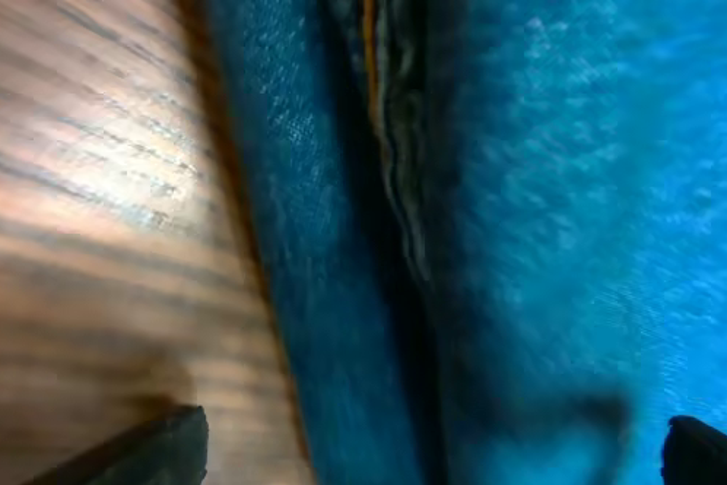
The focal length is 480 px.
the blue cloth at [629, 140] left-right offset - Right: 0.035 meters
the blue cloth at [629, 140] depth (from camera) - 0.080 meters
